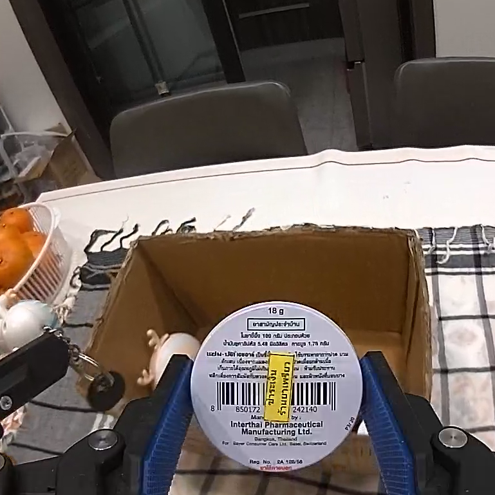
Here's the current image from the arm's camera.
<question>What does the round labelled lid measure across? Answer in a sentence.</question>
<answer>I'd estimate 1.9 inches.</answer>
<question>distance the cardboard box at (364, 277) and the round labelled lid at (274, 376)
Answer in a sentence.</question>
<answer>It's about 8.9 inches.</answer>
